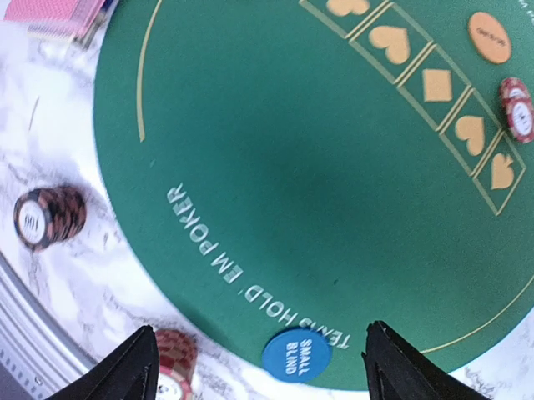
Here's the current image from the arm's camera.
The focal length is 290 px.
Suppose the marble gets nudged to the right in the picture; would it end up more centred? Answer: yes
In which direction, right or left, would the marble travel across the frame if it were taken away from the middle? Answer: left
